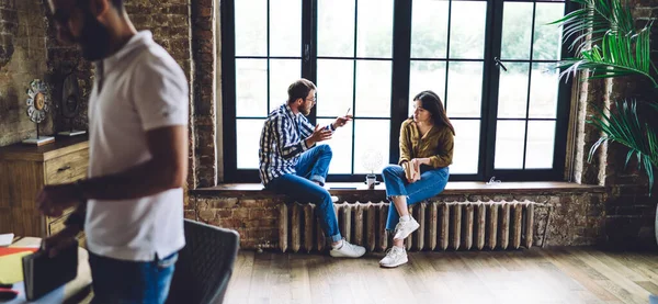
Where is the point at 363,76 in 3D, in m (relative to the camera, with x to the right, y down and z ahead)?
(0.29, -0.63, 4.71)

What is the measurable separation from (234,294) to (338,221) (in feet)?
3.78

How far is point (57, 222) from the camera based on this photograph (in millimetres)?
3766

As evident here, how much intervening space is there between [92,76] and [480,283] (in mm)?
3276

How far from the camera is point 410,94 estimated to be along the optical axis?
4.77m

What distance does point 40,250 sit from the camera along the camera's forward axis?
1449 mm

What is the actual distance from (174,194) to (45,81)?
336cm

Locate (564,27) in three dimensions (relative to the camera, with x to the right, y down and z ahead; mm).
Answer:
(1987, -1047, 4777)

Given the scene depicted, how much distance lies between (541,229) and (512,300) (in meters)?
1.32

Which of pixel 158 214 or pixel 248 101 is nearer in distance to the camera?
pixel 158 214

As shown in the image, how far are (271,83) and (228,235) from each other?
3.00 meters

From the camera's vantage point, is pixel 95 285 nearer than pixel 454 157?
Yes

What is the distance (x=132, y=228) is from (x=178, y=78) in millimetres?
387

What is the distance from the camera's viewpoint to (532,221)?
4590mm

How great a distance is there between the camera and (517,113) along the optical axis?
15.9ft

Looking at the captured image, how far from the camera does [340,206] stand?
446 cm

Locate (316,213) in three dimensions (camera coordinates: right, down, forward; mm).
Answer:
(-98, 479, 4406)

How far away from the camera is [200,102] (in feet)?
14.6

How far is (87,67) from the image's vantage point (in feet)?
14.2

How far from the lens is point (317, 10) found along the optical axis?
459cm

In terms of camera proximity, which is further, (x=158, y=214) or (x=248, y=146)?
(x=248, y=146)
